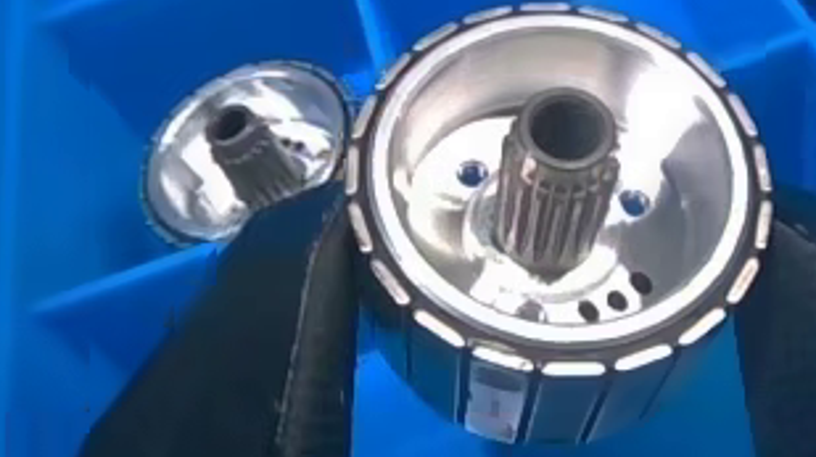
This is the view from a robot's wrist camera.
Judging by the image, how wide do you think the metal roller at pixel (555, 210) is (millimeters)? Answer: That'd be about 39 millimeters.
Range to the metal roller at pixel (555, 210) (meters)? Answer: It's 0.093 meters away.
